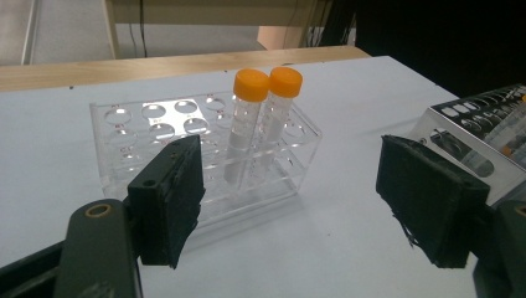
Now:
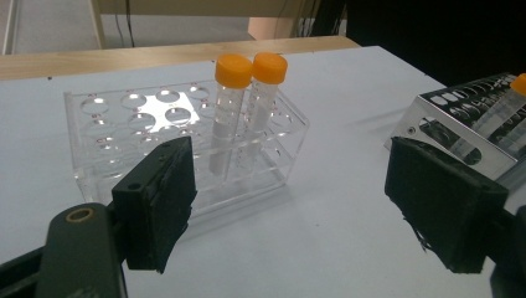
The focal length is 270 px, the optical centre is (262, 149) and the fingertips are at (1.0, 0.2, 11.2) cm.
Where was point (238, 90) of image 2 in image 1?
[255, 103]
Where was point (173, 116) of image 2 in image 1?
[190, 126]
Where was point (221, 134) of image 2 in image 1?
[237, 145]
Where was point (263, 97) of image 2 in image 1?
[277, 108]
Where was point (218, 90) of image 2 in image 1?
[236, 102]
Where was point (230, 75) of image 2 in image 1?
[248, 89]
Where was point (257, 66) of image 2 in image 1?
[274, 80]
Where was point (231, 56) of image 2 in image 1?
[249, 71]
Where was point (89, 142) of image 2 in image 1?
[113, 151]
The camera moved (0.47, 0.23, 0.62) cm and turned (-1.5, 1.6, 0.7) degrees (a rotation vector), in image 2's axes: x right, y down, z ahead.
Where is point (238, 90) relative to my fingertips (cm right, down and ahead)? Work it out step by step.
In image 1: (255, 103)
Lens distortion: small
Without the rotation = (255, 103) rotated by (1.5, -1.6, -0.7) degrees = (247, 96)
Shift in x = 247 - 238 = 9 px, too small to triangulate
Depth by eye ~ 15.3 cm
Right of the camera = (x - centre x) * depth / focal length = (238 - 262) * 15.3 / 270 = -1.4 cm
Down from the camera = (y - centre y) * depth / focal length = (90 - 149) * 15.3 / 270 = -3.3 cm
From the fingertips = (right, down, depth) - fingertips = (-1.4, -3.3, 15.3) - (1.0, 0.2, 11.2) = (-2.4, -3.5, 4.1) cm
Between the fingers? no
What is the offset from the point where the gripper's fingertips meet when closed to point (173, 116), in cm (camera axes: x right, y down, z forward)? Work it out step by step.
In image 1: (190, 126)
Lens distortion: small
Without the rotation = (190, 126) rotated by (1.5, -1.6, -0.7) degrees = (181, 120)
Shift in x = 181 - 173 = 8 px, too small to triangulate
Depth by eye ~ 18.8 cm
Right of the camera = (x - centre x) * depth / focal length = (173 - 262) * 18.8 / 270 = -6.2 cm
Down from the camera = (y - centre y) * depth / focal length = (116 - 149) * 18.8 / 270 = -2.3 cm
From the fingertips = (right, down, depth) - fingertips = (-6.2, -2.3, 18.8) - (1.0, 0.2, 11.2) = (-7.2, -2.5, 7.6) cm
Between the fingers? no
